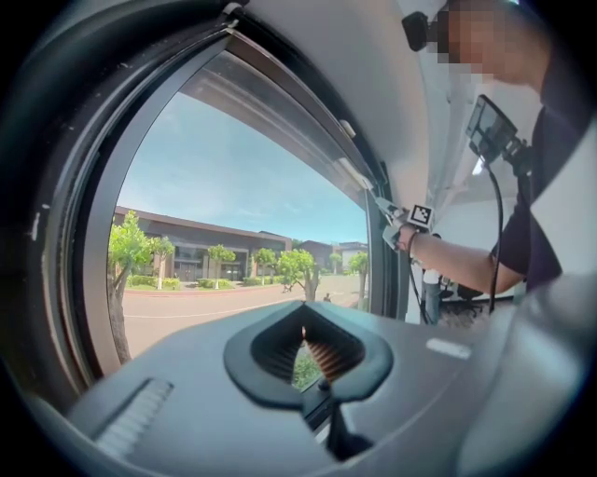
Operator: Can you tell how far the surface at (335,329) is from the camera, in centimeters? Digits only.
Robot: 6.9
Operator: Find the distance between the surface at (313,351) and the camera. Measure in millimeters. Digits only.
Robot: 89
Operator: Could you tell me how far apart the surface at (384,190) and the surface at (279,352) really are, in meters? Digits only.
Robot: 0.766
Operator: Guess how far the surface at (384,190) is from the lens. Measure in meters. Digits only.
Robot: 0.623
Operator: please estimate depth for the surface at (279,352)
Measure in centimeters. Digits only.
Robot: 7.1
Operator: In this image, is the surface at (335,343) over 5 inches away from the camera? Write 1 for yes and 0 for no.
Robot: 0
